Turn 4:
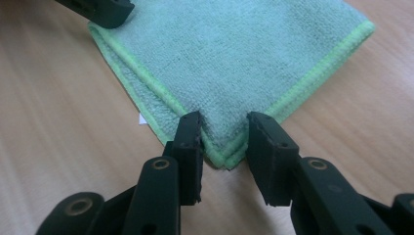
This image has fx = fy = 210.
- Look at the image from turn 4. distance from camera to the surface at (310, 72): 10.2 cm
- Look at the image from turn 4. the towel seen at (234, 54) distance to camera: 11.3 cm
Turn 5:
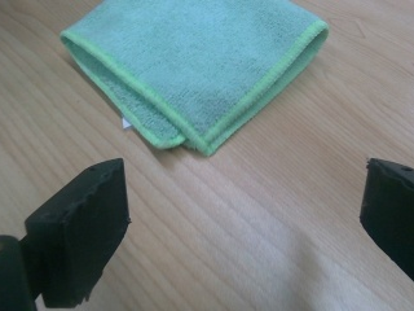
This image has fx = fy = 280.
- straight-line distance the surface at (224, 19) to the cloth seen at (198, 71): 4.3 cm
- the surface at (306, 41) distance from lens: 16.4 cm
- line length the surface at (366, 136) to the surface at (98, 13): 18.6 cm
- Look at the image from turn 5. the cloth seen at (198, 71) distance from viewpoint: 16.5 cm
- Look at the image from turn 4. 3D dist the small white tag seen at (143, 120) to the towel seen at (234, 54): 6.2 cm
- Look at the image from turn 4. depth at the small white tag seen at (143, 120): 12.1 cm
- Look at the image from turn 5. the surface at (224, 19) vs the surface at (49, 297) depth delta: 11.4 cm
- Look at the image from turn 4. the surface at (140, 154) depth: 11.2 cm
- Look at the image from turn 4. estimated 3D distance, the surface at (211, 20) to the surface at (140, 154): 8.7 cm
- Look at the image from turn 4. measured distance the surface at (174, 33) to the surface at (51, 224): 10.6 cm
